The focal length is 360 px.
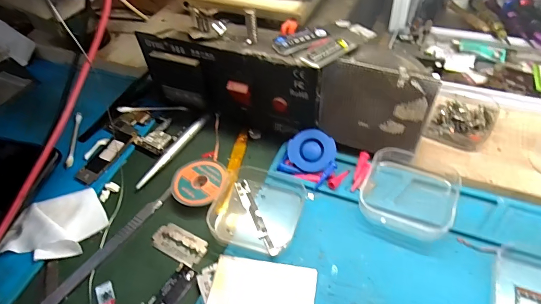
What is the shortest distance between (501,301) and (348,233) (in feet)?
0.323

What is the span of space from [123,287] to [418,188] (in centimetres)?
22.4

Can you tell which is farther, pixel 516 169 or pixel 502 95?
pixel 502 95

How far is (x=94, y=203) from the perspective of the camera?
0.291 m

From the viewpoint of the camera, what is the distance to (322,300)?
0.756 feet

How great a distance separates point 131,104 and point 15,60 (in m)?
0.182

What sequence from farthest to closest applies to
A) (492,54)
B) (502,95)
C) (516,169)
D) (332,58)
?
(492,54) > (502,95) > (516,169) > (332,58)

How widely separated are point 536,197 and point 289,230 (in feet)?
0.608

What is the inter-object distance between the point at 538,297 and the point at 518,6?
1.186ft

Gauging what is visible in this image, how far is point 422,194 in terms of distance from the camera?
10.73 inches

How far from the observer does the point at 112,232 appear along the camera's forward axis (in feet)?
0.912

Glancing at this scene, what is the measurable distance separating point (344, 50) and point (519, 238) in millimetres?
174

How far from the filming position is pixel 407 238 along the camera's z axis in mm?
252

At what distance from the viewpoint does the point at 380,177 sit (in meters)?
0.283

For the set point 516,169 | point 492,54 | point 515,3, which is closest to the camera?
point 516,169

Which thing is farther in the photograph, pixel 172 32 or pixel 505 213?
pixel 172 32

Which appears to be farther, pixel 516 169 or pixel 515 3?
pixel 515 3

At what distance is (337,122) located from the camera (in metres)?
0.306

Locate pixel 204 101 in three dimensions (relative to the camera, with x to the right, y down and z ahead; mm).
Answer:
(-58, -45, 321)

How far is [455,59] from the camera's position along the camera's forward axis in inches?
15.10

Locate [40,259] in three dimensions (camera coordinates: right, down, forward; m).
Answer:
(-0.165, 0.077, 0.261)

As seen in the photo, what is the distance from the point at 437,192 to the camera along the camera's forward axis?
0.893ft

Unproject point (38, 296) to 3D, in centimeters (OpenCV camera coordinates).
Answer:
(-15.6, 9.7, 24.4)
